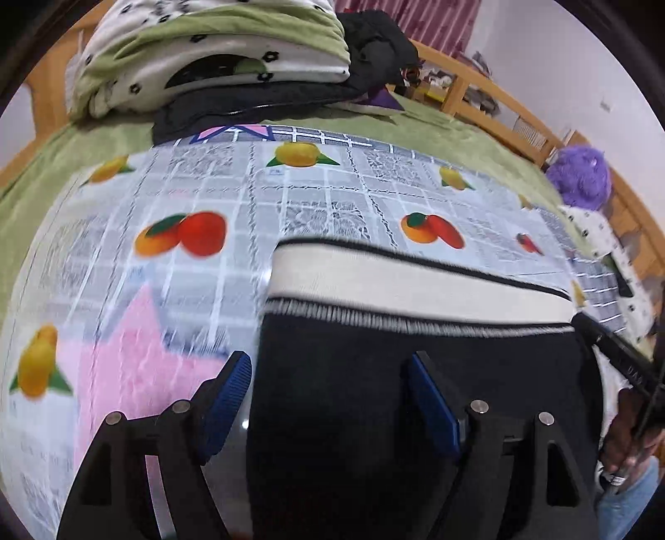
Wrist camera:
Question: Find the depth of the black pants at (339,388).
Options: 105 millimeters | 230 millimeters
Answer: 105 millimeters

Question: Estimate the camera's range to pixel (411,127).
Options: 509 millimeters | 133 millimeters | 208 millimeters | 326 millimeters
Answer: 509 millimeters

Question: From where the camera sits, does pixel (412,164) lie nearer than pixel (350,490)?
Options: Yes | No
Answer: No

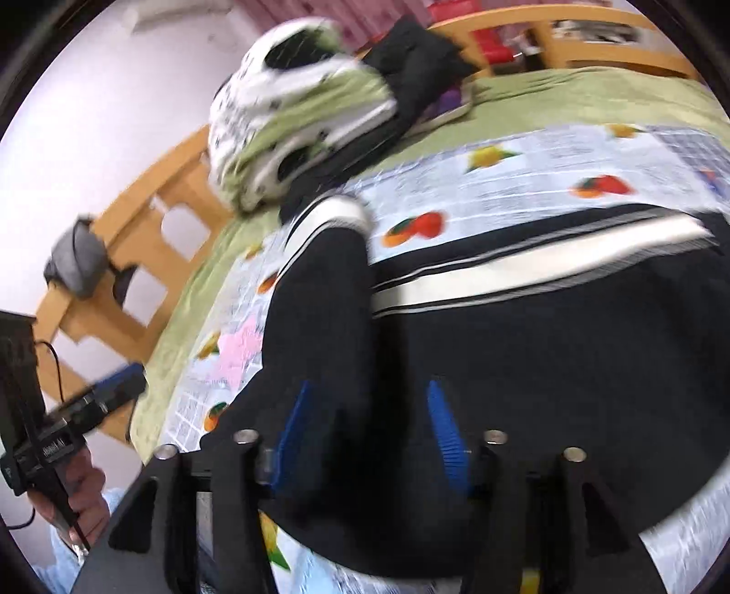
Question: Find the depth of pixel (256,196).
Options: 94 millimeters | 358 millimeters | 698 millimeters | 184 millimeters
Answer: 698 millimeters

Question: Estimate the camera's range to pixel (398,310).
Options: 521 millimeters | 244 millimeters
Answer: 244 millimeters

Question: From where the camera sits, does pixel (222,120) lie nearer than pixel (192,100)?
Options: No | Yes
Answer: Yes

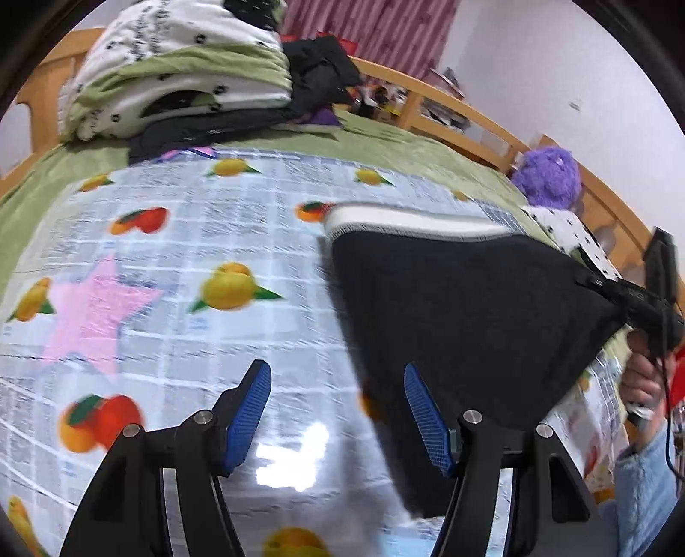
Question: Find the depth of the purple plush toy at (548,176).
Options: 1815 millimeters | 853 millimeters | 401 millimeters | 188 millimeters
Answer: 853 millimeters

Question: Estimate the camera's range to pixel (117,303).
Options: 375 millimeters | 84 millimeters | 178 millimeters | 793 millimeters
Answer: 178 millimeters

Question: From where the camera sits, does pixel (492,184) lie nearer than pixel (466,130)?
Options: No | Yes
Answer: Yes

